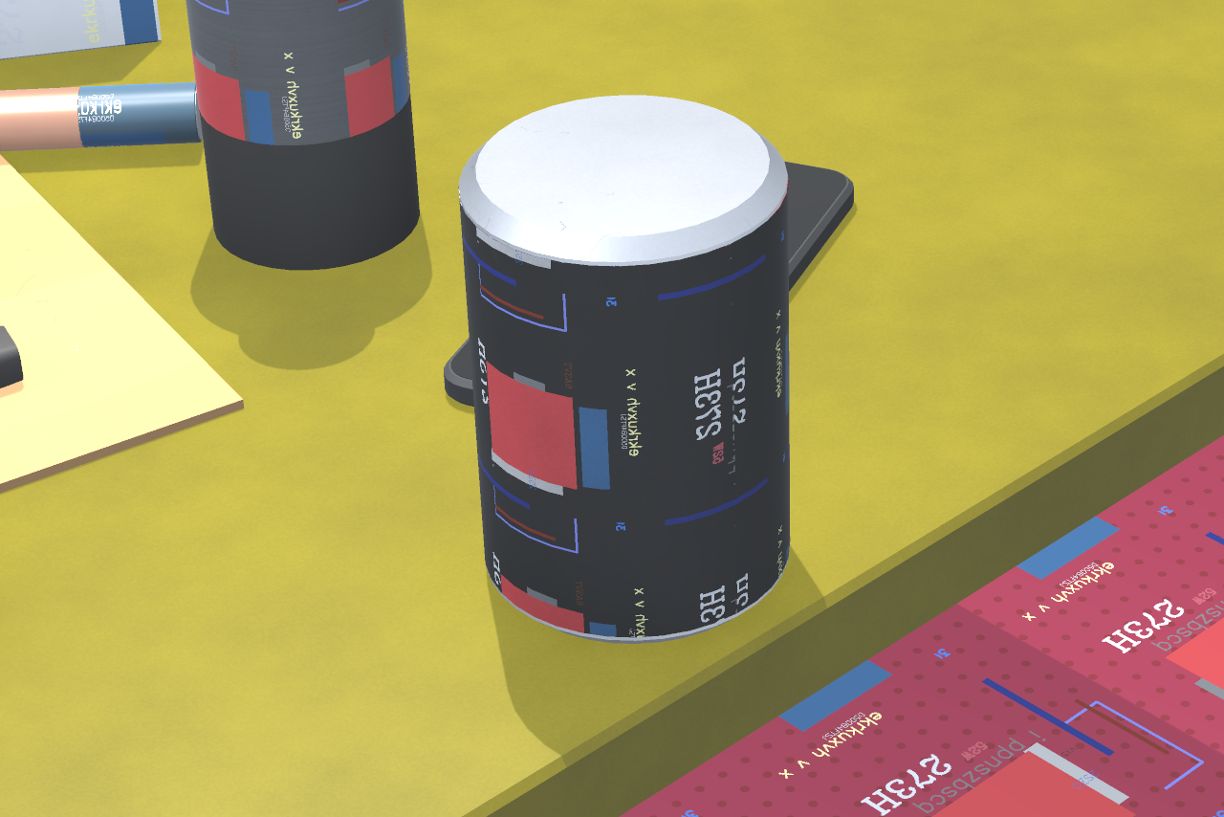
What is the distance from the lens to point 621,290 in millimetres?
671

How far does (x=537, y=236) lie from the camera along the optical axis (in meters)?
0.67

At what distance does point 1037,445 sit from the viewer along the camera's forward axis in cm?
79.2

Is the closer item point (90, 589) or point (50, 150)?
point (90, 589)

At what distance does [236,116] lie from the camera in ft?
2.81

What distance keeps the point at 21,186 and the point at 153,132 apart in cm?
4.2

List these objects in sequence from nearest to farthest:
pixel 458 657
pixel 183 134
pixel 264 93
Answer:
pixel 458 657 < pixel 264 93 < pixel 183 134

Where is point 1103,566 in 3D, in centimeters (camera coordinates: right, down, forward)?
(29.3, 9.4, 185.3)

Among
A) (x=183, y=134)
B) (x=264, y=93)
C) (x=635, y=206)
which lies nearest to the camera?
(x=635, y=206)

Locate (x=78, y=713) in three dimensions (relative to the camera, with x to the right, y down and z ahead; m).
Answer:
(-0.123, 0.070, 0.714)

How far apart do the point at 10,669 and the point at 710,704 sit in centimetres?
16.4

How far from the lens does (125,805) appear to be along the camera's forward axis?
68.6 centimetres

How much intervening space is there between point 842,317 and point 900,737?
908mm

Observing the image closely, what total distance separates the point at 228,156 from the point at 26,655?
0.19m

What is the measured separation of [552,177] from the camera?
0.69 m

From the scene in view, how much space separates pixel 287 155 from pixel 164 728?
0.683ft

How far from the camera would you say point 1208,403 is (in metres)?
0.83

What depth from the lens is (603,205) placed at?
680 mm

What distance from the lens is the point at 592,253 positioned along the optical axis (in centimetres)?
66.8

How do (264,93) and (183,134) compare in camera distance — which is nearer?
(264,93)

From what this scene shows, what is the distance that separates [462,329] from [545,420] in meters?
0.16

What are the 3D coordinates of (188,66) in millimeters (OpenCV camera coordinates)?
(-135, -109, 990)
